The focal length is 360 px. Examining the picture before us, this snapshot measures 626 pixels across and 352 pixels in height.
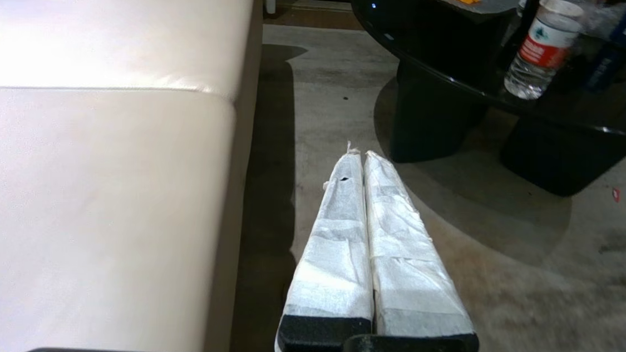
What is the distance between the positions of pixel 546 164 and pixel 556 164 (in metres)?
0.026

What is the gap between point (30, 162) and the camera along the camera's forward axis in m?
0.405

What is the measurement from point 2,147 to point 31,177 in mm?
72

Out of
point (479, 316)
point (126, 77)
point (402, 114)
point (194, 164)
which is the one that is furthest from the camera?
point (402, 114)

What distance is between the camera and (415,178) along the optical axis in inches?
41.72

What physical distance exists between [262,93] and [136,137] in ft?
2.915

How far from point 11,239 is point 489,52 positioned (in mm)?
805

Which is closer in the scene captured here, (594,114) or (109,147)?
(109,147)

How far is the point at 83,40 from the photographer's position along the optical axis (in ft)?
2.050

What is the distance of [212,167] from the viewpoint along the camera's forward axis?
1.430ft

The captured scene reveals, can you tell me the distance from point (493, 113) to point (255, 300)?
1.081m

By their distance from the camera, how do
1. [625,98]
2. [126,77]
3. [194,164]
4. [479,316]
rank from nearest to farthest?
[194,164] → [126,77] → [625,98] → [479,316]

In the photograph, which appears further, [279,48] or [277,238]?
[279,48]

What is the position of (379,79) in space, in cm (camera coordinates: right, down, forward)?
(26.8, -38.4, 144.2)

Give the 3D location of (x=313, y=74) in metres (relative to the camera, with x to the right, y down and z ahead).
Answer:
(0.003, -0.400, 1.431)

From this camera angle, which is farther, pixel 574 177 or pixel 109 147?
pixel 574 177

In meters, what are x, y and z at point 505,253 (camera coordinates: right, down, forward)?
(0.493, 0.199, 0.896)

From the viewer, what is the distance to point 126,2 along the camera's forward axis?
72.7cm

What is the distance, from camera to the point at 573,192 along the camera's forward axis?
102.2cm

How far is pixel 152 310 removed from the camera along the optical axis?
0.978 ft

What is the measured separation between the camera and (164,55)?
60.8 centimetres

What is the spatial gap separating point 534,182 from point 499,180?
112 millimetres

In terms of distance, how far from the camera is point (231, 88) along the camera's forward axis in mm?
583
